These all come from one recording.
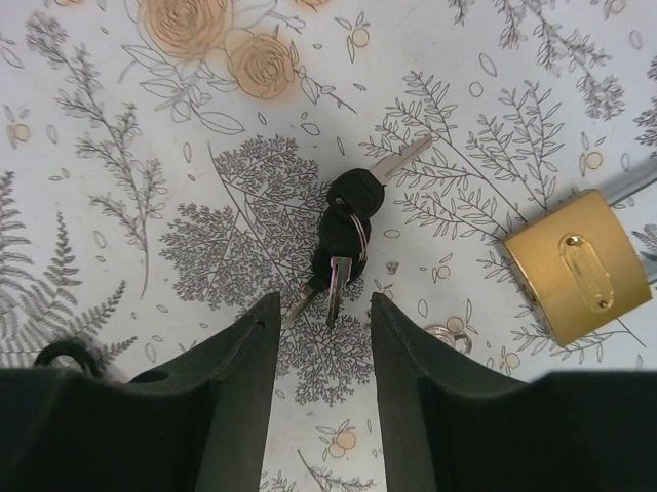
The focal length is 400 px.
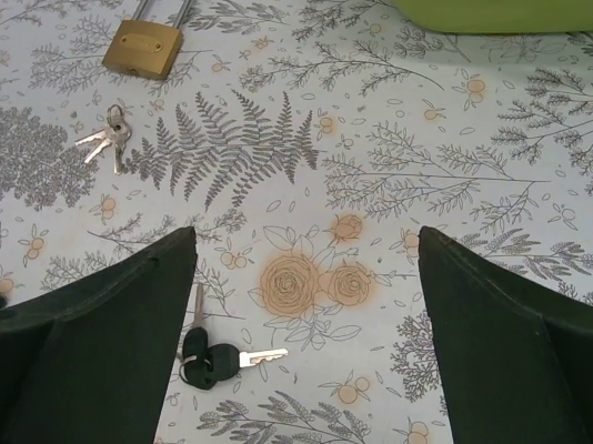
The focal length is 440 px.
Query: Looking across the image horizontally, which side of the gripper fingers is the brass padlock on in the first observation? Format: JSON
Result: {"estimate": "right"}
